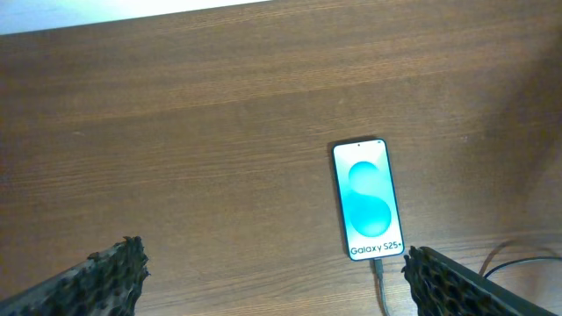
Please report the distance between the lens and the phone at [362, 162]. (in m) Number only.
Answer:
0.394
Say whether the phone is left of the gripper.
Answer:
No
